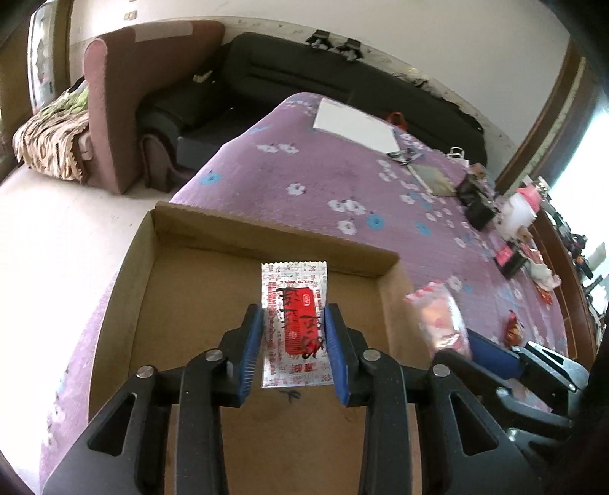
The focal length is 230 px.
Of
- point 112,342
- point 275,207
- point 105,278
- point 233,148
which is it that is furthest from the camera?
point 105,278

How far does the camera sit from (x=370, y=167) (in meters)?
0.343

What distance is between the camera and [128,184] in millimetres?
1053

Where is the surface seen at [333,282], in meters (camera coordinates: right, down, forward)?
(0.033, 0.026, 0.191)

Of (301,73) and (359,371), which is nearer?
(359,371)

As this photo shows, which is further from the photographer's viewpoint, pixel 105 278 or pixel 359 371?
pixel 105 278

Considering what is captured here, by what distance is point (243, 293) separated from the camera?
16.0 cm

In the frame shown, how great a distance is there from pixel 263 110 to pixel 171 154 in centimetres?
58.2

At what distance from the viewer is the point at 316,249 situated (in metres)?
0.177

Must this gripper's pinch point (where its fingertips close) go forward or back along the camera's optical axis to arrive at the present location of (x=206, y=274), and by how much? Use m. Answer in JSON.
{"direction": "forward", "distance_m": 0.029}

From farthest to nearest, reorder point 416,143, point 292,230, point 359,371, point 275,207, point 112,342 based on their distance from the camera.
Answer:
point 416,143 > point 275,207 > point 292,230 > point 112,342 > point 359,371

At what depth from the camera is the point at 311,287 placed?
0.409 ft

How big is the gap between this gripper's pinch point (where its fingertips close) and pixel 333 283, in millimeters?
69

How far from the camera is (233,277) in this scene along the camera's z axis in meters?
0.165

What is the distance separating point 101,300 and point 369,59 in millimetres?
1686

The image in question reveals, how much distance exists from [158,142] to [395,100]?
51.87 inches

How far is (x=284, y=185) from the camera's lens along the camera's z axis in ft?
0.816

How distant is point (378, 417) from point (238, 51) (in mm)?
1590

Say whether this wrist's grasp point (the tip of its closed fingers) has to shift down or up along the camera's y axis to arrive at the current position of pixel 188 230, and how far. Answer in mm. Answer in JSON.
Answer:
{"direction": "up", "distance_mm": 49}

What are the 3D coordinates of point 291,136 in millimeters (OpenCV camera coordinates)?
(-2, -172, 326)

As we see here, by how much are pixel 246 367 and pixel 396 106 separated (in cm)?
148.6

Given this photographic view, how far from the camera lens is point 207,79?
1029 mm

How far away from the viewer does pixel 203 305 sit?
5.75 inches

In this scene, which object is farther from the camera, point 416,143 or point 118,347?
point 416,143

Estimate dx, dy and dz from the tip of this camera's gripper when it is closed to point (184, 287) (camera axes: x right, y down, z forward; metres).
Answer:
(-0.075, -0.009, 0.018)

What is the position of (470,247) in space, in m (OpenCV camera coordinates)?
(0.288, -0.005, 0.304)

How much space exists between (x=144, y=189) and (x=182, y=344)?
1328mm
